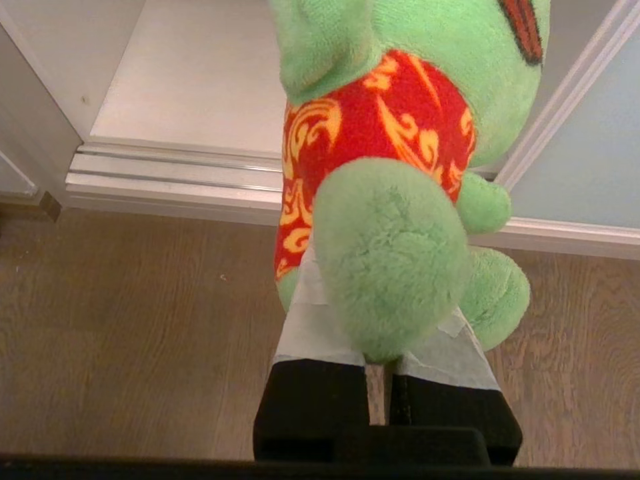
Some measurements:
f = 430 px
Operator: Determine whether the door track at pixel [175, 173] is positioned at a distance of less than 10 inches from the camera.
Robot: No.
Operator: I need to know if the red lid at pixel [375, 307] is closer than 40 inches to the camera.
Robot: I can't spot any red lid.
